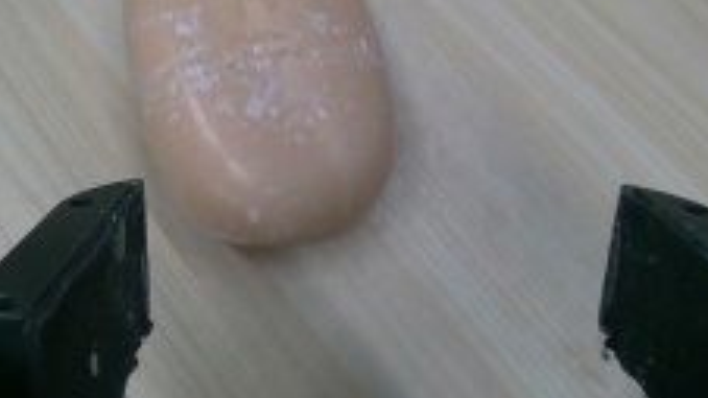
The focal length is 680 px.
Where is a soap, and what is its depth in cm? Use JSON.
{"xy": [258, 54], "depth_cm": 15.1}
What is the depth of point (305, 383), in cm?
15.6
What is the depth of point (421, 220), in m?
0.17
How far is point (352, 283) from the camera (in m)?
0.17
